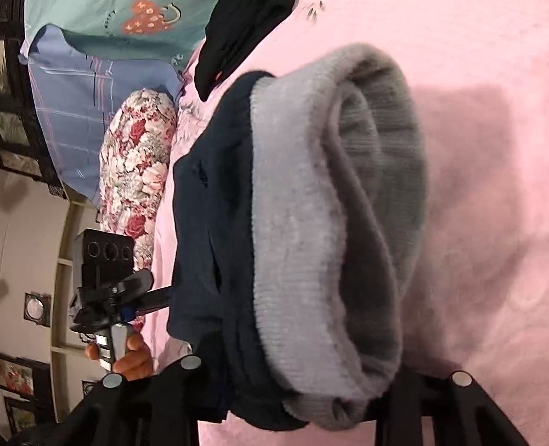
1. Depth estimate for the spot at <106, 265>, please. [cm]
27 centimetres
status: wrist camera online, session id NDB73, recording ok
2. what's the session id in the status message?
session id NDB73
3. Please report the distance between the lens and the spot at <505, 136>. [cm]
7 centimetres
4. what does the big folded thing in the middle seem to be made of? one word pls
fabric
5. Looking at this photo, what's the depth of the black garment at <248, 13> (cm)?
30 centimetres
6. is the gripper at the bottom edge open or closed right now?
it's open, with its jaws apart.
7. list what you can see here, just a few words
folded dark garment, pink bedding, floral cushion, blue cloth, black cloth, grippers, a hand
